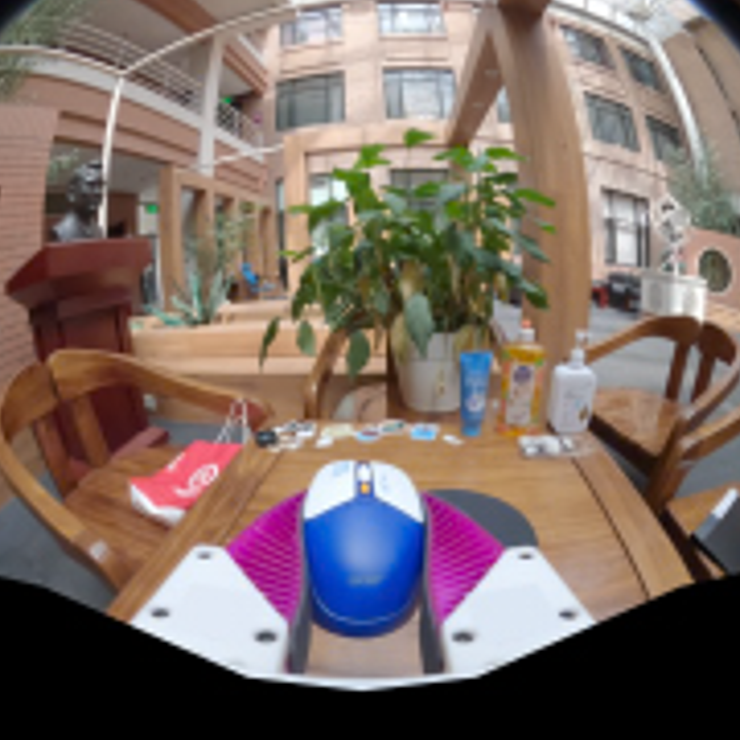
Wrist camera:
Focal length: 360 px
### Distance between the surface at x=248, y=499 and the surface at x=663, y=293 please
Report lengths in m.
The surface at x=248, y=499 and the surface at x=663, y=293 are 6.21 meters apart.

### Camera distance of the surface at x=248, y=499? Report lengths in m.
From the viewpoint of this photo, the surface at x=248, y=499 is 0.49 meters away.

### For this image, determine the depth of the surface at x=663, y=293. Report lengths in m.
The distance from the camera to the surface at x=663, y=293 is 4.12 meters.

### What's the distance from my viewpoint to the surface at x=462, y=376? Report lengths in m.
The depth of the surface at x=462, y=376 is 0.64 meters.

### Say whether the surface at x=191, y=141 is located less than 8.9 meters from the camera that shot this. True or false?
true

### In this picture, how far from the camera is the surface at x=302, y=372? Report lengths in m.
The estimated depth of the surface at x=302, y=372 from the camera is 1.78 meters.

